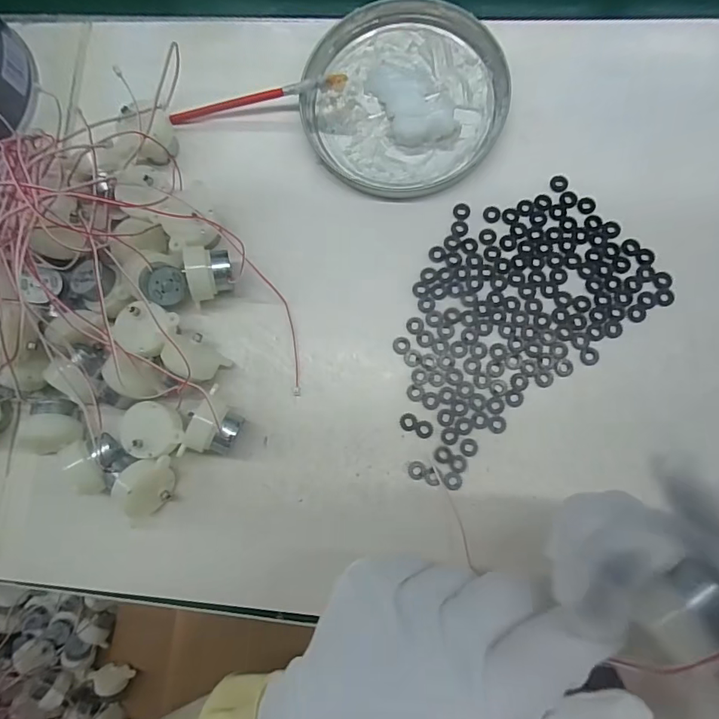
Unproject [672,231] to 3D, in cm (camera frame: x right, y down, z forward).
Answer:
(18.8, -7.7, 27.3)

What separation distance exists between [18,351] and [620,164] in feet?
1.242

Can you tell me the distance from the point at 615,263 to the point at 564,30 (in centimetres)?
16.0

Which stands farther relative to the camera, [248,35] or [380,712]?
[248,35]

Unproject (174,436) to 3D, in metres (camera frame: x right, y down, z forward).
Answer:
(-0.104, 0.044, 0.255)

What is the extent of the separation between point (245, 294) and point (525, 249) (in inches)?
6.98

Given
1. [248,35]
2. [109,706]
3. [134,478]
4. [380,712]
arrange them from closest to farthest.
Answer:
1. [380,712]
2. [134,478]
3. [248,35]
4. [109,706]

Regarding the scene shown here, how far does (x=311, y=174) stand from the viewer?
302 millimetres

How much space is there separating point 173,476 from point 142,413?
0.141 ft

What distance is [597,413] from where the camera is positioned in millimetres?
260

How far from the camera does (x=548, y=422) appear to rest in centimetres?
26.1

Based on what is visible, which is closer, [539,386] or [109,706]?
[539,386]

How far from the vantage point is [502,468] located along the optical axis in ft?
0.852

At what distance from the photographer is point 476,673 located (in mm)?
149

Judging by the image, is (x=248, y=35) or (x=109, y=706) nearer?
(x=248, y=35)

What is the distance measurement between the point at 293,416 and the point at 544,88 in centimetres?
26.4

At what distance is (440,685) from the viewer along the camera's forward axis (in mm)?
148

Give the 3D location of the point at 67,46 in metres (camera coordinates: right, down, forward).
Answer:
(-0.209, -0.223, 0.337)

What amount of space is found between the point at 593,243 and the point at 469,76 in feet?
0.450

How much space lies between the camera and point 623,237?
0.275 metres

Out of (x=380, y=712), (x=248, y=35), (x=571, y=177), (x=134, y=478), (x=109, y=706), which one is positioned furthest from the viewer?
(x=109, y=706)

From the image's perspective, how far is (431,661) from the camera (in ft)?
0.502

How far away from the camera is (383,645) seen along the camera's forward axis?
163mm
